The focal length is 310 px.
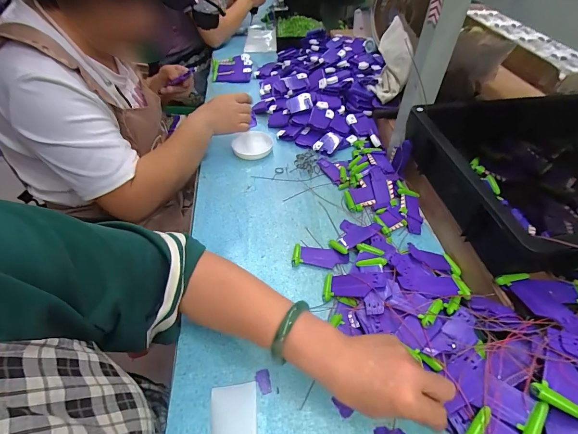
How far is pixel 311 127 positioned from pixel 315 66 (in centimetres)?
23.5

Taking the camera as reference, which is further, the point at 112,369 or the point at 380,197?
the point at 380,197

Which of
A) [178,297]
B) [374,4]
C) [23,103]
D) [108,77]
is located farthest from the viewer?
[374,4]

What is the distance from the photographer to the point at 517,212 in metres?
0.47

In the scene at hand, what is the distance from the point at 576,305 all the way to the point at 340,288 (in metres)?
0.27

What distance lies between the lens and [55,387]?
21.2 cm

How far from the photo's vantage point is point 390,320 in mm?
392

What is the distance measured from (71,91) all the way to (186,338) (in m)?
0.43

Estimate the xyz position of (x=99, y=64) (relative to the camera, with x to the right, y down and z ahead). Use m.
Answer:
(-0.363, -0.292, 0.589)

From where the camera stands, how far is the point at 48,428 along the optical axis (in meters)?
0.18

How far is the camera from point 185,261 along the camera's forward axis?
35.3 centimetres

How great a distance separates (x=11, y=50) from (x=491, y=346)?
0.76 meters

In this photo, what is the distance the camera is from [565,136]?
2.031 feet

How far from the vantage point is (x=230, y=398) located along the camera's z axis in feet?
1.20

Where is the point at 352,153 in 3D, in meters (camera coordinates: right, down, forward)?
(0.141, -0.140, 0.678)

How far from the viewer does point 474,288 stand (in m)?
0.43

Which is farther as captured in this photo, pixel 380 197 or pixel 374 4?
pixel 374 4

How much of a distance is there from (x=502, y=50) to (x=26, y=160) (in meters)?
0.96

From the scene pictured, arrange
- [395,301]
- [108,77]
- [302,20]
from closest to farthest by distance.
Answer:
[395,301] < [108,77] < [302,20]

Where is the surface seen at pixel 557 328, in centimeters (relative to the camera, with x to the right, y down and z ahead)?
(28.4, 11.8, 32.5)

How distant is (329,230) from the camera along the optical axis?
0.54 metres

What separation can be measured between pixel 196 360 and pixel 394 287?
28.1 centimetres

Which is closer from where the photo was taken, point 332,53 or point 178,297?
point 178,297
